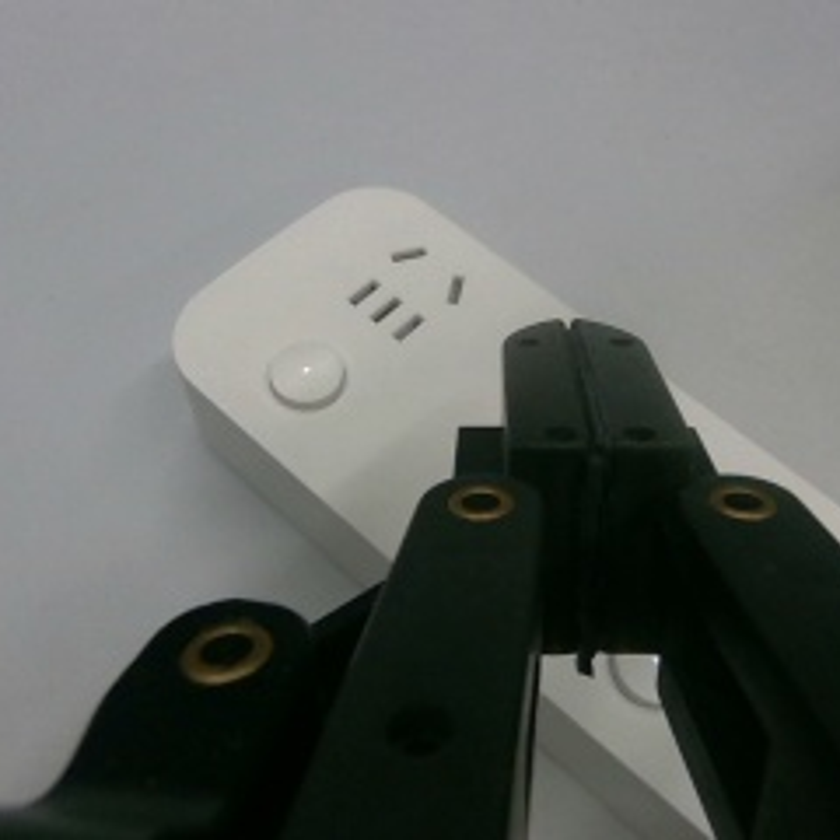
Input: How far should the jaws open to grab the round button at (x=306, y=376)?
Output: 1.5 centimetres.
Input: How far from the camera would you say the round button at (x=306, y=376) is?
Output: 14.9 centimetres.
